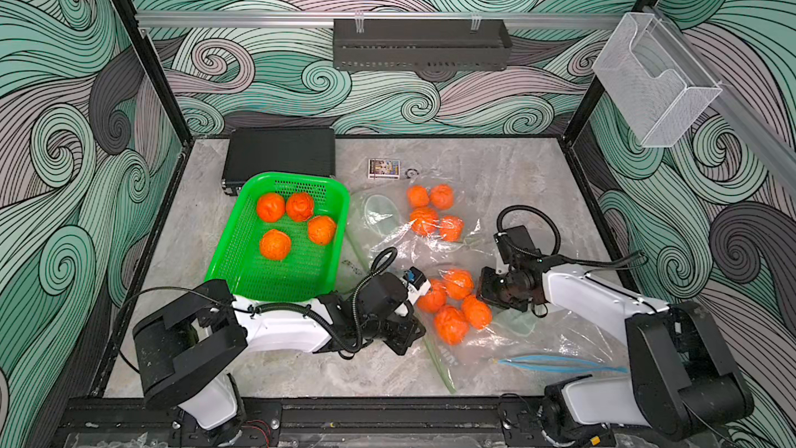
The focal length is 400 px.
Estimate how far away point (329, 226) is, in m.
0.961
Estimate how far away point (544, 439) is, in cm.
73.1
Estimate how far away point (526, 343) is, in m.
0.830
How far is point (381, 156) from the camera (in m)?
1.191
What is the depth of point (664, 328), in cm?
44.7
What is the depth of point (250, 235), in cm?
99.7
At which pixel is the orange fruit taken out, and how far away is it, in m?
(271, 206), 0.987 m
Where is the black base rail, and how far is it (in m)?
(260, 419), 0.746 m
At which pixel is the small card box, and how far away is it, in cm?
(378, 169), 113.5 cm
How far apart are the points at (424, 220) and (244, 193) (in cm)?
44.7
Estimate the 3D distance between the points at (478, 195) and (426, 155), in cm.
19.5
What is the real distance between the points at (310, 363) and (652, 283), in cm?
79.6
